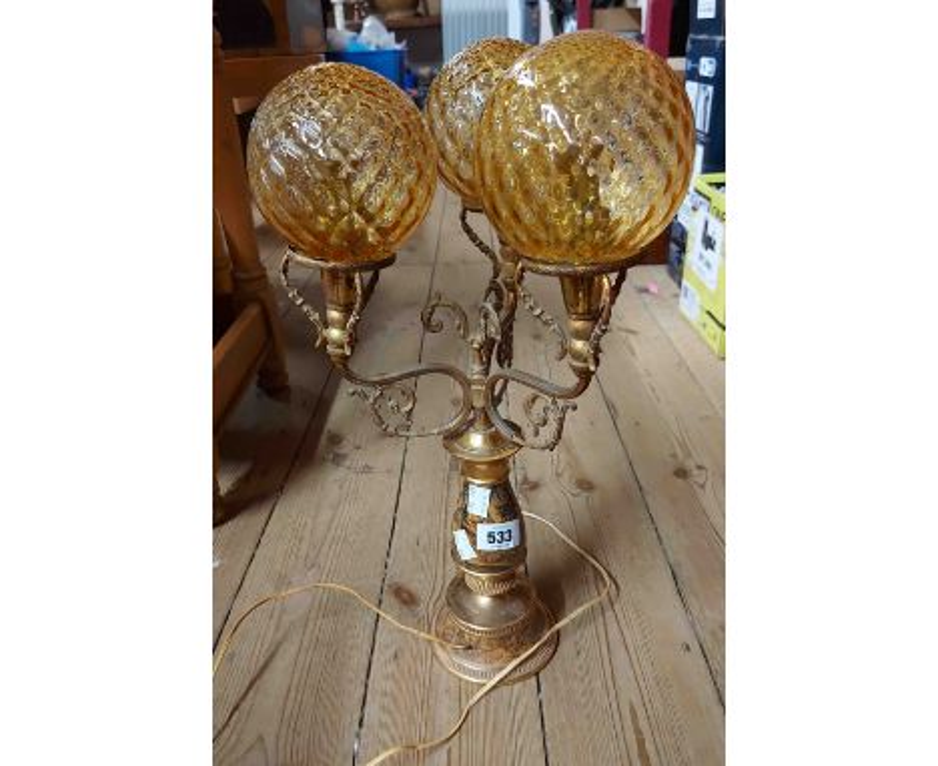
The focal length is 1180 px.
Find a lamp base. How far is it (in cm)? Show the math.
Location: (494, 640)
Edge pixels: (433, 632), (558, 634)
Apparent span = √((558 − 433)² + (634 − 632)²) = 125 px
True span ≈ 11.4 cm
Distance = focal length × true span / apparent span = 1180 × 11.4 / 125 = 107.6 cm
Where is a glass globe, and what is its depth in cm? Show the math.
Location: (584, 151)
Edge pixels: (542, 261), (626, 41)
Apparent span = √((626 − 542)² + (261 − 41)²) = 235 px
True span ≈ 16.4 cm
Distance = focal length × true span / apparent span = 1180 × 16.4 / 235 = 82.3 cm
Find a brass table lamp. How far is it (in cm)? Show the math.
Location: (544, 207)
Edge pixels: (478, 676), (484, 45)
Apparent span = √((484 − 478)² + (676 − 45)²) = 631 px
True span ≈ 46.9 cm
Distance = focal length × true span / apparent span = 1180 × 46.9 / 631 = 87.7 cm
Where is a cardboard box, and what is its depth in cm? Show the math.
Location: (706, 261)
Edge pixels: (706, 175), (720, 355)
Apparent span = √((720 − 706)² + (355 − 175)²) = 181 px
True span ≈ 27.6 cm
Distance = focal length × true span / apparent span = 1180 × 27.6 / 181 = 179.9 cm
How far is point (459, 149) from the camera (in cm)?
98.8
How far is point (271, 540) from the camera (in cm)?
127.5
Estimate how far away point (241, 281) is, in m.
1.57
